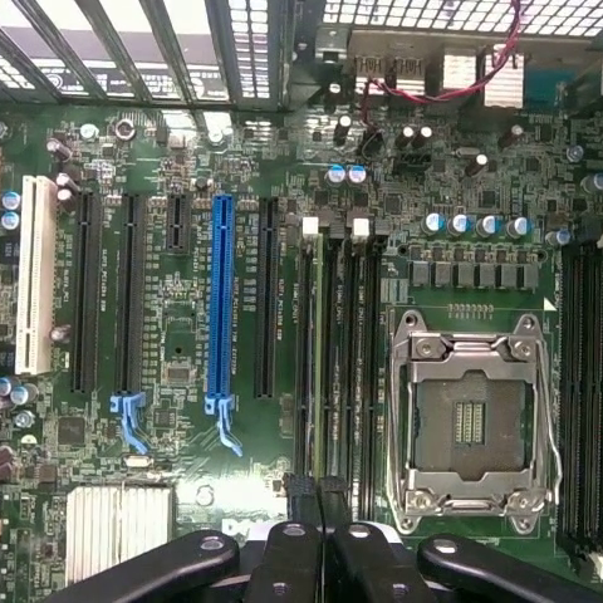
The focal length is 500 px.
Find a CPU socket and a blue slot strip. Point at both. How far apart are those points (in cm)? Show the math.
CPU socket: pixel (470, 413), depth ≈ 23.1 cm
Blue slot strip: pixel (219, 402), depth ≈ 21.8 cm
Gap in the image plane ≈ 11.6 cm
Depth gap = 23.1 - 21.8 = 1.3 cm
Total distance = √(gap in the image plane² + depth gap²) = √(11.6² + 1.3²) = 11.7 cm
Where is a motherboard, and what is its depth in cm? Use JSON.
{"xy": [397, 302], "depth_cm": 23.3}
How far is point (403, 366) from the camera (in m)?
0.230
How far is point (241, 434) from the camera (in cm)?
22.9
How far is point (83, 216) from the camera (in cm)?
21.9
